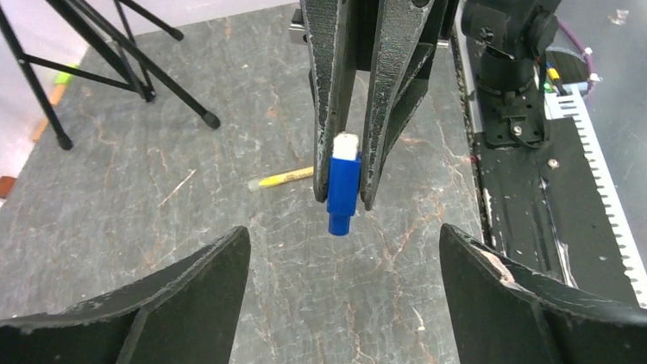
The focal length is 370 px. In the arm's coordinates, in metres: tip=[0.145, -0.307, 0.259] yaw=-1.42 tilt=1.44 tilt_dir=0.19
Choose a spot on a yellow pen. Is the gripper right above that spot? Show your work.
Yellow pen: pixel (303, 173)
Going straight down, the gripper lands at: (346, 239)
Offset right in the picture ~ -0.115 m
Offset up in the picture ~ 0.197 m
Picture right, in the arm's axes = (cos(yaw), sin(yaw)) = (cos(-1.42), sin(-1.42)) = (0.150, -0.989)
Picture up, in the arm's axes = (-sin(yaw), cos(yaw)) = (0.989, 0.150)
Move = offset right * picture right + offset up * picture up = -0.115 * (0.150, -0.989) + 0.197 * (0.989, 0.150) = (0.178, 0.143) m
Target = tip + move = (0.145, -0.307) + (0.178, 0.143) = (0.323, -0.164) m
Length of the move = sqrt(0.178**2 + 0.143**2) = 0.228 m
Lined up (within 0.02 m)? 0.228 >= 0.02, so no
